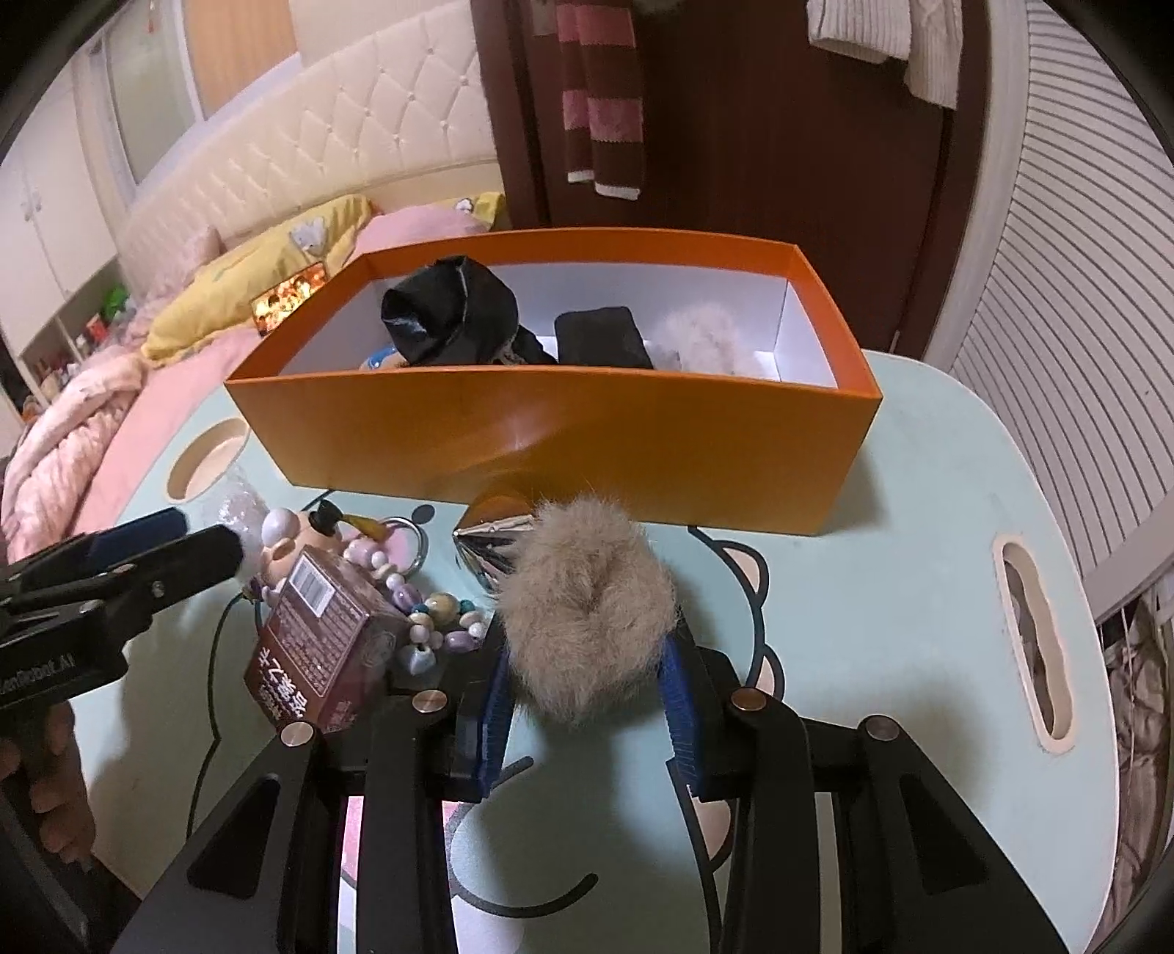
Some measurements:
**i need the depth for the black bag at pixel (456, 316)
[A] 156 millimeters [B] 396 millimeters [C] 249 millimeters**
A

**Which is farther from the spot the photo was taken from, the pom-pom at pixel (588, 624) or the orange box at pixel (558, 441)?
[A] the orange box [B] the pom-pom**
A

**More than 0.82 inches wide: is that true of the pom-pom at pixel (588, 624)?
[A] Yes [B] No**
A

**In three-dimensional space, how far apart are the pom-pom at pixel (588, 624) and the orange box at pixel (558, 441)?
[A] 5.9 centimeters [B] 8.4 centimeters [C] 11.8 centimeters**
A

